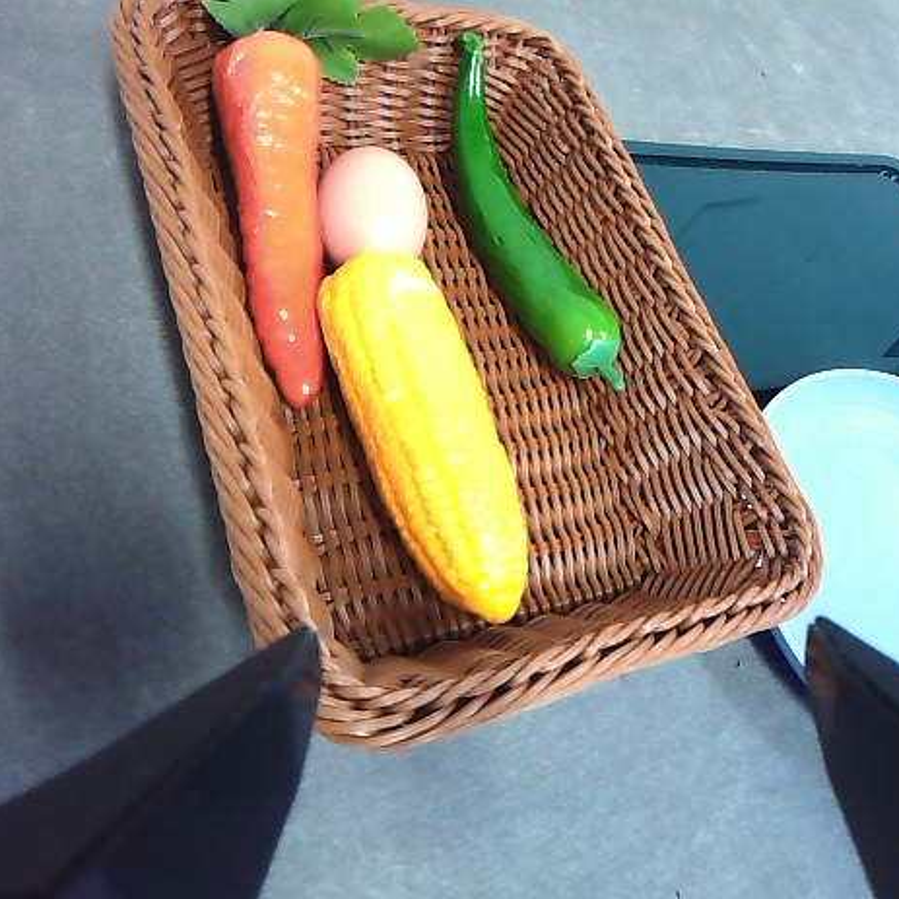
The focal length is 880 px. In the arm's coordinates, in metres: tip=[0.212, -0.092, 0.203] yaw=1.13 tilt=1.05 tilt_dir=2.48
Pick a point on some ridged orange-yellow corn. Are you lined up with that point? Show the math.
Ridged orange-yellow corn: pixel (424, 428)
Where the gripper would land if lowered vertically: (350, 893)
Offset right in the image ≈ -0.005 m (measured in the arm's xy plane; from this camera angle, the point appears right of the landing spot)
Offset up in the image ≈ 0.125 m
Image right, in the arm's axes = (cos(yaw), sin(yaw)) = (cos(1.13), sin(1.13)) = (0.427, 0.904)
Image up, in the arm's axes = (-sin(yaw), cos(yaw)) = (-0.904, 0.427)
Move = offset right · image right + offset up · image up = -0.005 · (0.427, 0.904) + 0.125 · (-0.904, 0.427) = (-0.115, 0.049) m
Goal = tip + move = (0.212, -0.092) + (-0.115, 0.049) = (0.097, -0.043) m
Length of the move = √((-0.115)² + 0.049²) = 0.125 m
Lined up (within 0.02 m)? 0.125 ≥ 0.02, so no
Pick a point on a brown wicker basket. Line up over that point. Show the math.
Brown wicker basket: pixel (705, 494)
Where the gripper would land if lowered vertically: (350, 893)
Offset right in the image ≈ 0.111 m
Offset up in the image ≈ 0.138 m
Image right, in the arm's axes = (cos(yaw), sin(yaw)) = (cos(1.13), sin(1.13)) = (0.427, 0.904)
Image up, in the arm's axes = (-sin(yaw), cos(yaw)) = (-0.904, 0.427)
Move = offset right · image right + offset up · image up = 0.111 · (0.427, 0.904) + 0.138 · (-0.904, 0.427) = (-0.077, 0.159) m
Goal = tip + move = (0.212, -0.092) + (-0.077, 0.159) = (0.135, 0.067) m
Length of the move = √((-0.077)² + 0.159²) = 0.177 m
Lined up before moving (within 0.02 m)? 0.177 ≥ 0.02, so no
